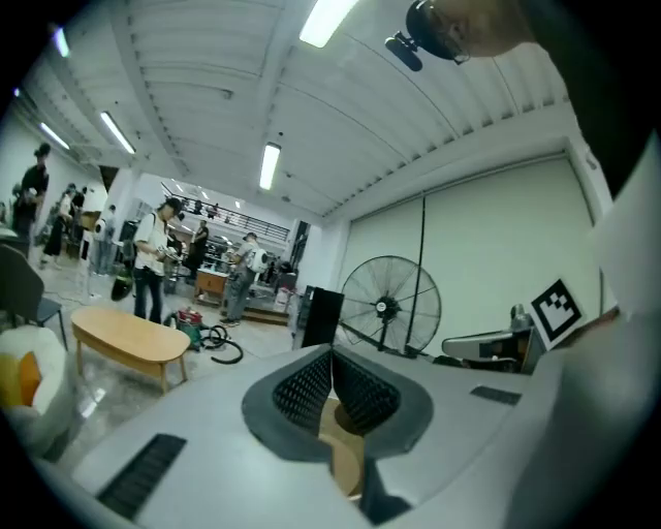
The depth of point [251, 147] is 6.7 ft.
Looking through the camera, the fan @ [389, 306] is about 3.8 ft away.
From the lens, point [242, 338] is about 7.1 ft away.
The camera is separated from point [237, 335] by 7.2 ft.
